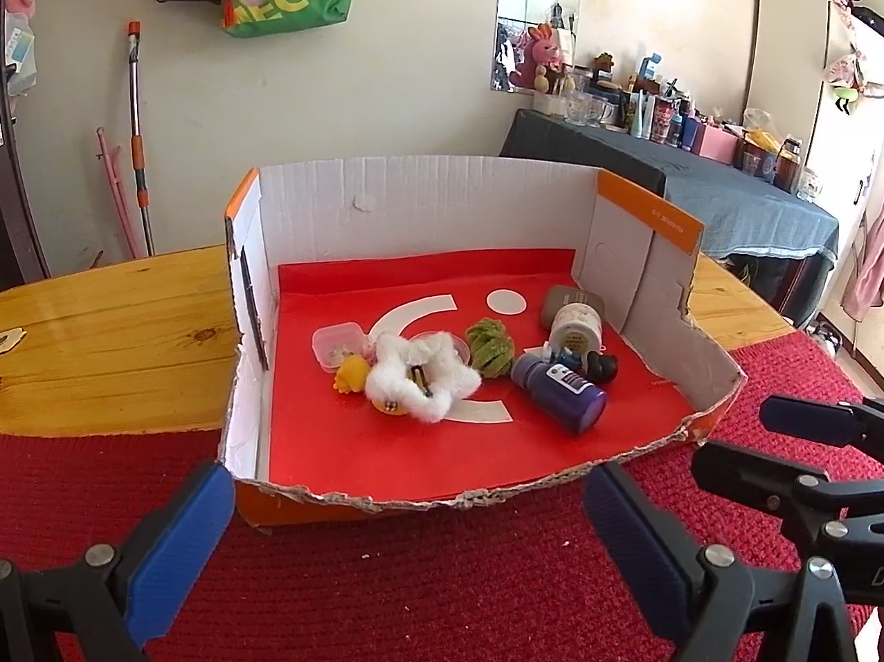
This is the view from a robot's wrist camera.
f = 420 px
If a robot that mixes up left and right were told to grab the one on the left in this view, which of the purple bottle at pixel (563, 393) or the yellow toy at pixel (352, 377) would it grab?
the purple bottle
If the wrist camera were rolled a full turn about its viewing axis before the shot, which side of the yellow toy would the purple bottle at pixel (563, 393) appear on, right or left?
right
